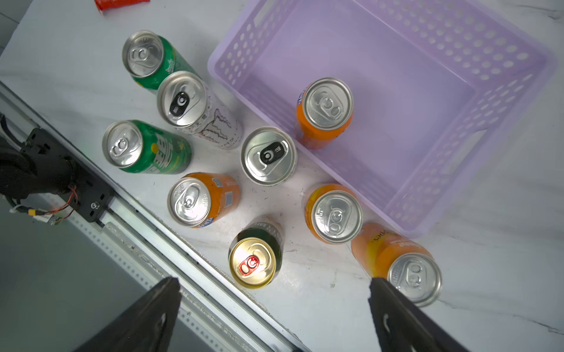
Q: How far forward of the tool tip is the orange can @ <204, 196>, along the tool axis? No need to be exact.
A: 13 centimetres
Q: What lateral offset do the fingertips have to make up to be aligned with the orange can @ <204, 196>? No need to be exact.
A: Left: 8 centimetres
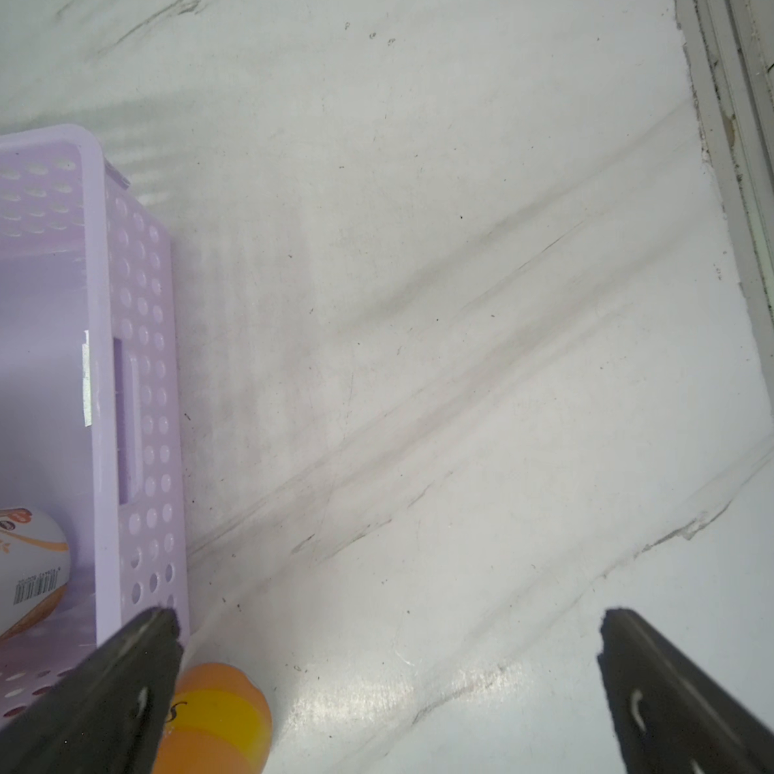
Q: How far forward of the tool tip is the orange can @ <216, 731>, along the tool axis? No need to be exact.
A: 5 centimetres
Q: What lateral offset do the fingertips have to make up to be aligned with the orange can @ <216, 731>? No need to be exact.
A: Left: 8 centimetres
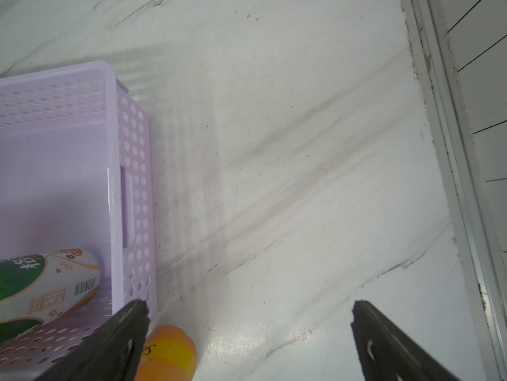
Q: How far forward of the tool tip is the basket @ <54, 183>, along the tool axis? No need to be exact.
A: 19 centimetres
Q: What lateral offset do the fingertips have to make up to be aligned with the orange can @ <168, 361>? No need to be exact.
A: Left: 8 centimetres
